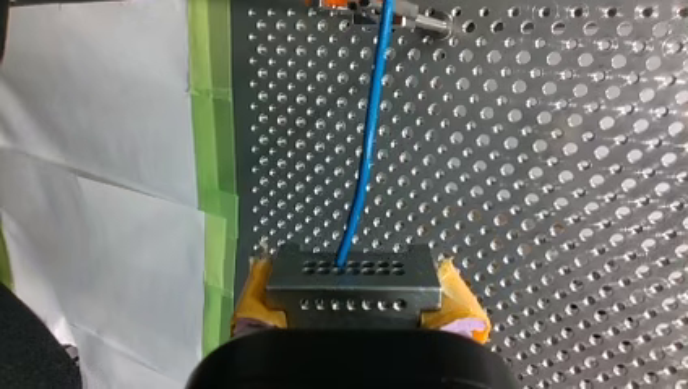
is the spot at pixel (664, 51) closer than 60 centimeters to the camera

yes

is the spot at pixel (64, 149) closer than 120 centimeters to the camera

yes

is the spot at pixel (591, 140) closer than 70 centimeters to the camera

yes

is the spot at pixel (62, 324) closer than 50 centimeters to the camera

no

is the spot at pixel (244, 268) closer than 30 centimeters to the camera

no

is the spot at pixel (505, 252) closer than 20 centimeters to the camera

no

